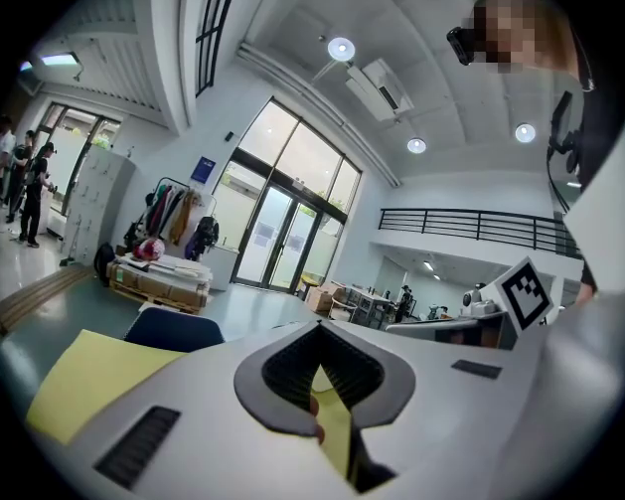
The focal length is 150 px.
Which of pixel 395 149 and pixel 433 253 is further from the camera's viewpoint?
pixel 395 149

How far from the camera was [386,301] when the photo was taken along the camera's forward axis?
3.315m

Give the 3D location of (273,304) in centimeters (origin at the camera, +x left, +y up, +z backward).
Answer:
(78.9, -111.2, -291.6)

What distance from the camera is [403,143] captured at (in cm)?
396.4

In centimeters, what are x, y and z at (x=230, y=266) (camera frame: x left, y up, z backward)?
(152.8, -31.5, -259.1)

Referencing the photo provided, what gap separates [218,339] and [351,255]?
4.386 meters

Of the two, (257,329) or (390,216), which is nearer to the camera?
(257,329)

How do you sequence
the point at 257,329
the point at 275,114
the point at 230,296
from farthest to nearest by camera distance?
1. the point at 275,114
2. the point at 230,296
3. the point at 257,329

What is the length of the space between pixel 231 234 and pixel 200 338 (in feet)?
9.543

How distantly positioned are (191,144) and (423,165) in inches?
263.87

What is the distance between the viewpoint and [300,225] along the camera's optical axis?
3876 mm

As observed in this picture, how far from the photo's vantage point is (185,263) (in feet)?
5.396

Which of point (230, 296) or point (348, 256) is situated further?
point (348, 256)

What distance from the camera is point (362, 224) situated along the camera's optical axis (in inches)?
183.86

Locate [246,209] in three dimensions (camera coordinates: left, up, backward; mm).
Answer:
(1432, 888, -3083)

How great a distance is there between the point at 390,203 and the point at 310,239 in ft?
10.999

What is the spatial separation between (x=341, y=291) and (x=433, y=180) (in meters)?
4.782

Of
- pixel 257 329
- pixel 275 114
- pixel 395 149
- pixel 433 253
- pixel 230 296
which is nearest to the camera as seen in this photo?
pixel 257 329

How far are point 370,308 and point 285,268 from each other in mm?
2267

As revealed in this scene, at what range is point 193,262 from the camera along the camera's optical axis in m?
1.818

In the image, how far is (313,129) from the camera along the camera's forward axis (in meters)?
3.556

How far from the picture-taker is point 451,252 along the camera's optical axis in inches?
124.80

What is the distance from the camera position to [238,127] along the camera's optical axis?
2395 millimetres
